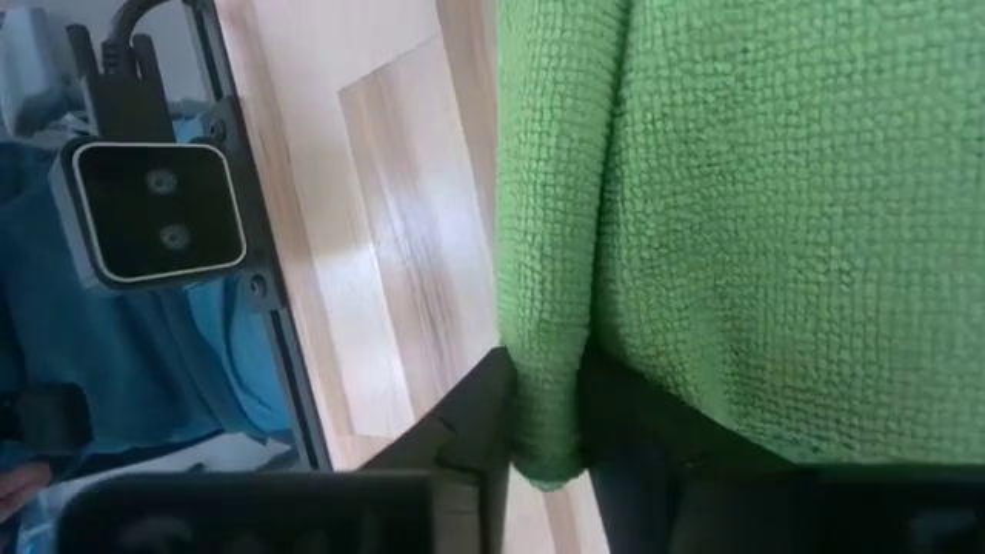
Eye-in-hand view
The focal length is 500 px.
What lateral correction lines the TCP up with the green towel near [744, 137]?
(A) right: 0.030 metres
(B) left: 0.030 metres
(A)

